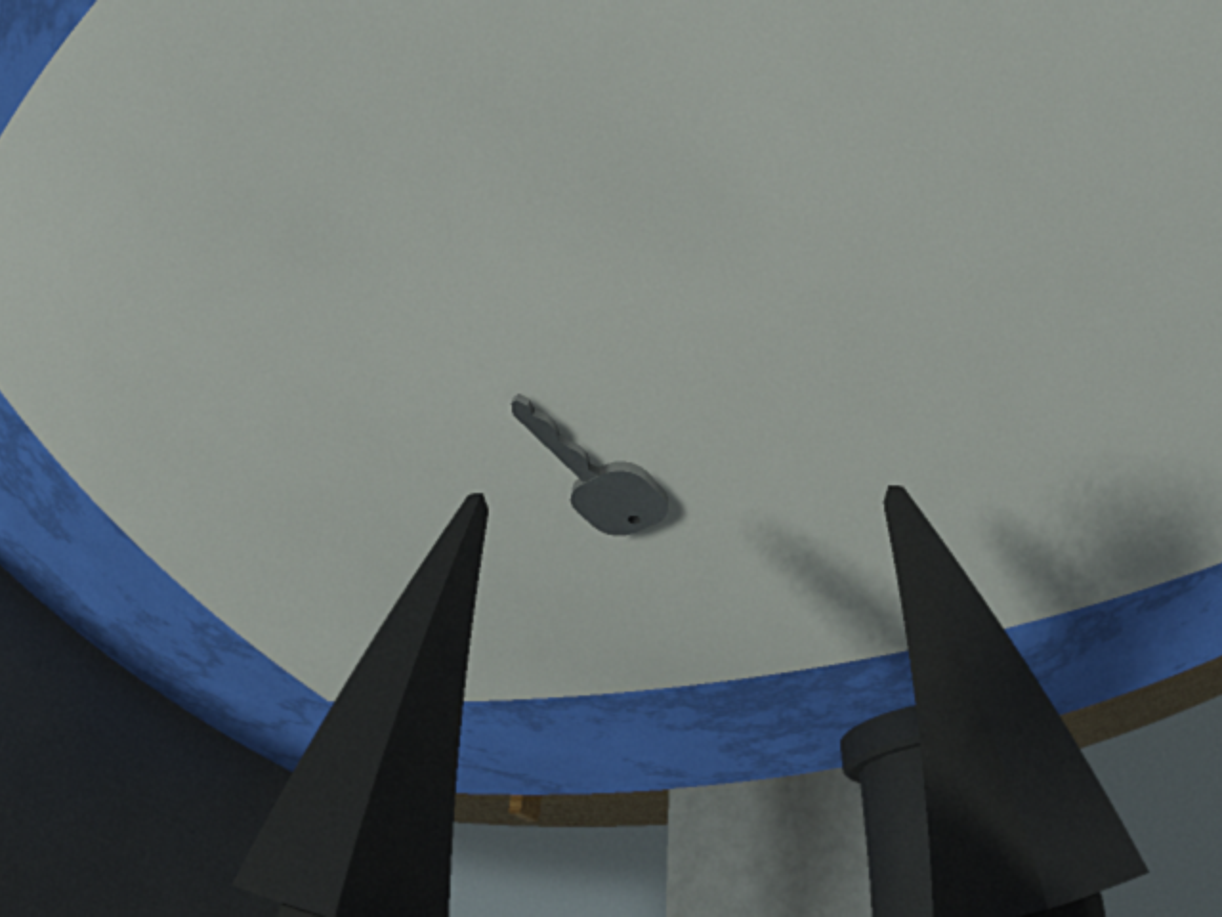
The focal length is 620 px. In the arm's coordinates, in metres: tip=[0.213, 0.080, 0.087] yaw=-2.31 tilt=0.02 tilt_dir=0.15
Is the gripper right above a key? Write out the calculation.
Key: pixel (604, 488)
Where the gripper would land: (686, 352)
Offset right in the image ≈ -0.024 m
Offset up in the image ≈ -0.043 m
Image right, in the arm's axes = (cos(yaw), sin(yaw)) = (cos(-2.31), sin(-2.31)) = (-0.674, -0.739)
Image up, in the arm's axes = (-sin(yaw), cos(yaw)) = (0.739, -0.674)
Move = offset right × image right + offset up × image up = -0.024 × (-0.674, -0.739) + (-0.043) × (0.739, -0.674) = (-0.016, 0.047) m
Goal = tip + move = (0.213, 0.080) + (-0.016, 0.047) = (0.197, 0.127) m
Length of the move = √((-0.016)² + 0.047²) = 0.050 m
Lined up (within 0.02 m)? 0.050 ≥ 0.02, so no
